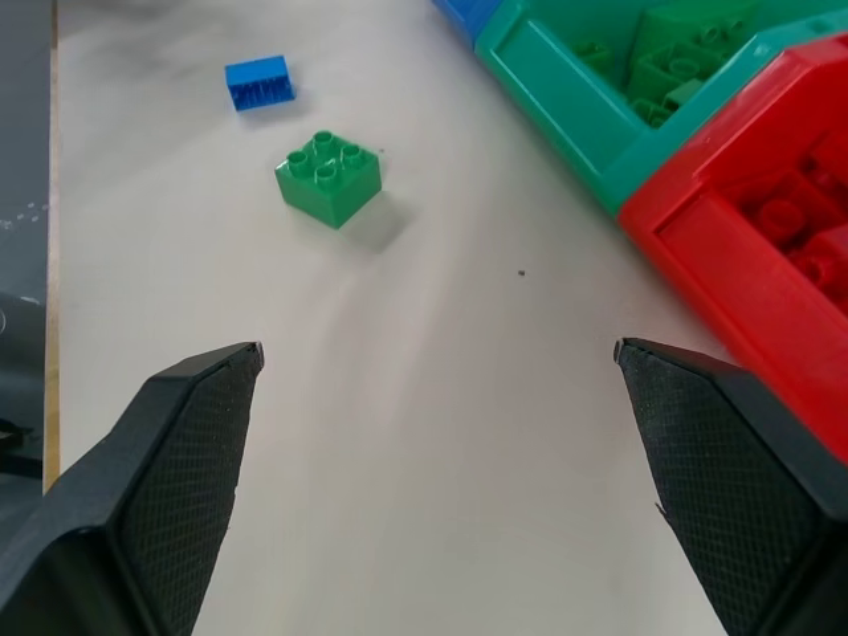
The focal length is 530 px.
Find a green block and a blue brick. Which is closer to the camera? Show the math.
Green block: pixel (327, 178), depth: about 21.2 cm
Blue brick: pixel (257, 82), depth: about 26.9 cm
Compare the depths: 21.2 < 26.9
Closer to the camera: green block
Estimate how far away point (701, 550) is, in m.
0.074
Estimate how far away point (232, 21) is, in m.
0.336
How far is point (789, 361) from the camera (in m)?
0.151
